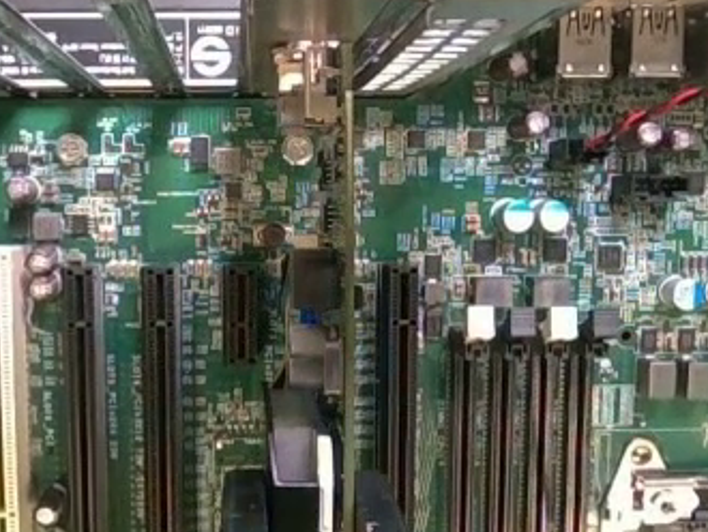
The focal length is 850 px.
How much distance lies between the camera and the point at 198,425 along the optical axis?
0.221 meters

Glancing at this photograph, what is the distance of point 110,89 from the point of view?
0.676 ft

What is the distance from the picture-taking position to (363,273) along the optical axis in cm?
22.4

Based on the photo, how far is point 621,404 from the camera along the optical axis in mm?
237

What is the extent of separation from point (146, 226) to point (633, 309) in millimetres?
131

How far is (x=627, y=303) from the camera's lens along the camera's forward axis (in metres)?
0.236

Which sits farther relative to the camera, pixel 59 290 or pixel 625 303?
pixel 625 303

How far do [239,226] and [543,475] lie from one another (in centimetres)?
10.5

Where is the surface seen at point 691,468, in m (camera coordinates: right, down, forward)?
(0.091, 0.055, 0.241)

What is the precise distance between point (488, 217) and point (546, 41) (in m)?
0.046

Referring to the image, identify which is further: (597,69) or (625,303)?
(625,303)

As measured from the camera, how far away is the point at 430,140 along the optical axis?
8.86 inches

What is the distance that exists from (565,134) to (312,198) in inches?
2.68

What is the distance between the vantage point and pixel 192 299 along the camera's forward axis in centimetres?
21.9

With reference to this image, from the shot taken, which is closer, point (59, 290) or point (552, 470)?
point (59, 290)

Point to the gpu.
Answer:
[301, 395]

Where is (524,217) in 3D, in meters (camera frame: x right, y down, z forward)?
(0.043, -0.012, 0.224)

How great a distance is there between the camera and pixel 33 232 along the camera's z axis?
0.211m
